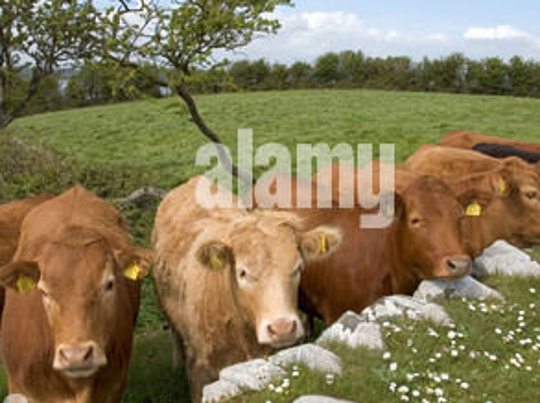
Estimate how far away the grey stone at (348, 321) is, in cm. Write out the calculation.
Opposite edges: (334, 324), (366, 319)
Real span ≈ 25.8 cm
Apparent span = √((366 - 334)² + (324 - 319)²) = 32 px
Focal length ≈ 590 px
Distance = focal length · real span / apparent span = 590 · 25.8 / 32 = 475.7 cm
